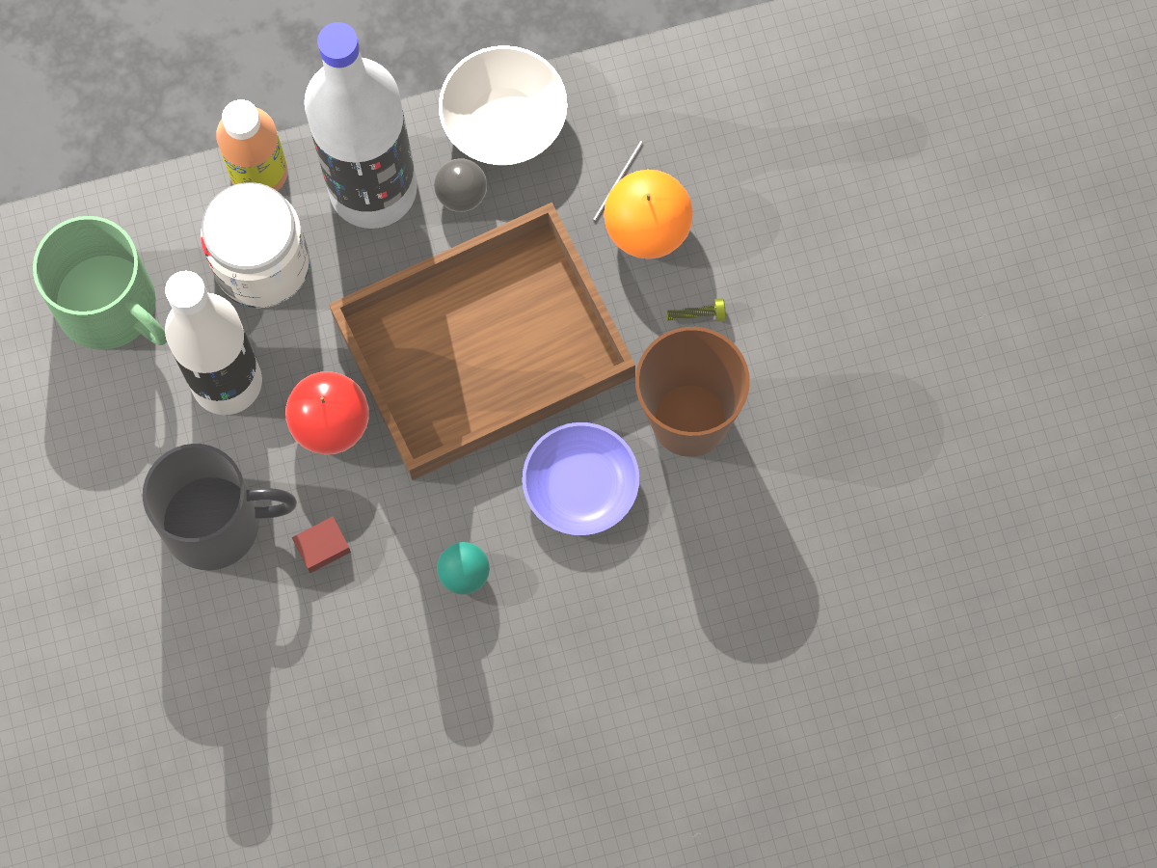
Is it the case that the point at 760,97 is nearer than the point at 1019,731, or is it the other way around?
the point at 1019,731

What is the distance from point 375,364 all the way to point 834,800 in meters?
0.526

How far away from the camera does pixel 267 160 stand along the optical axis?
7.811 feet

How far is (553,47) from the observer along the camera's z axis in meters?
3.457

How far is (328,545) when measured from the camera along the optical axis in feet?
7.678

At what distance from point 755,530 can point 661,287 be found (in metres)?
0.225

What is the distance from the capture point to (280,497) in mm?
2292

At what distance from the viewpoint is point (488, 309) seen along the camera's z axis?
7.908ft

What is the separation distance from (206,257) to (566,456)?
339mm

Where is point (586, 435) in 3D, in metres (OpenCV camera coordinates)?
(0.007, 0.001, 2.369)

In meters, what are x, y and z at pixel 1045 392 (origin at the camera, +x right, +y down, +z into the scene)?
(0.390, -0.035, 2.383)

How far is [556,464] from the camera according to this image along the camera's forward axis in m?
2.369

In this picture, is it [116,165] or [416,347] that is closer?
[416,347]

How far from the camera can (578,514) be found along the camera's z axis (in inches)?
92.78

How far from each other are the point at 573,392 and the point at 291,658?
1.041 ft

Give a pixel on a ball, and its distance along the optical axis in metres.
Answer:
(460, 185), 2.400 metres

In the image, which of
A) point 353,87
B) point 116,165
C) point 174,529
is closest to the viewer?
point 353,87

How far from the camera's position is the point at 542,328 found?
94.67 inches
